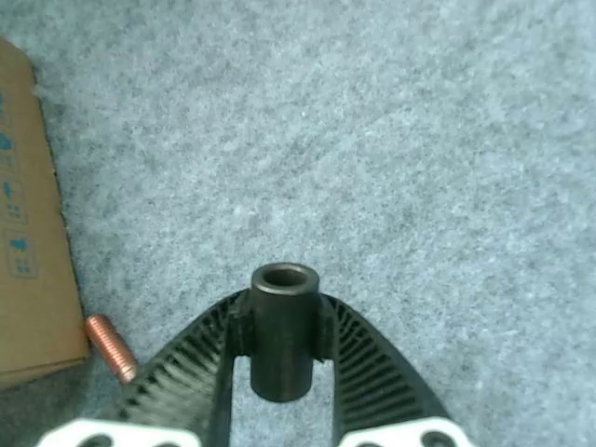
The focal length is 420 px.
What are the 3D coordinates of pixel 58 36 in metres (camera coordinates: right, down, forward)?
(-0.125, -0.094, 0.210)

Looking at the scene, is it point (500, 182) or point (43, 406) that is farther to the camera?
point (43, 406)

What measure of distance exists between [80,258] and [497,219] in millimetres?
173

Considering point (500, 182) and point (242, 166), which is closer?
point (500, 182)

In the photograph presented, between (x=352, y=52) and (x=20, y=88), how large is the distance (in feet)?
0.500

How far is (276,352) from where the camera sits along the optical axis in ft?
0.362

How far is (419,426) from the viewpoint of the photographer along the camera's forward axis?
7.3 cm

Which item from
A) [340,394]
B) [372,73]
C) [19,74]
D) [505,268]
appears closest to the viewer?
[340,394]

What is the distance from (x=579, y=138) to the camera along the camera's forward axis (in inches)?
5.90

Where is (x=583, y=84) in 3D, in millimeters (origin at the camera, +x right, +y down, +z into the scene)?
(100, -51, 152)

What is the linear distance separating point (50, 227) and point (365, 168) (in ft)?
0.445

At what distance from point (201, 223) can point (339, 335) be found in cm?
9.4

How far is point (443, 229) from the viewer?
0.155 metres

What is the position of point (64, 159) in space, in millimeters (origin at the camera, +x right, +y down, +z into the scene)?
(-114, -30, 197)

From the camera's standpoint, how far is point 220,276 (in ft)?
0.561

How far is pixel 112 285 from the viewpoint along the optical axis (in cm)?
18.1

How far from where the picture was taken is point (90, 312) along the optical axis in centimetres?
18.1

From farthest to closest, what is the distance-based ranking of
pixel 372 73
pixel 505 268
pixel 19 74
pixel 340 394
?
1. pixel 19 74
2. pixel 372 73
3. pixel 505 268
4. pixel 340 394

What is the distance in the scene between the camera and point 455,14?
0.547 ft

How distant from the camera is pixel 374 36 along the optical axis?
0.566 ft

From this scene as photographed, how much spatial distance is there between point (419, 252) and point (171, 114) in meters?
0.123

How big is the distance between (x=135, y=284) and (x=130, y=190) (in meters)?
0.042

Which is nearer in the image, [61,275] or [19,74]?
[61,275]
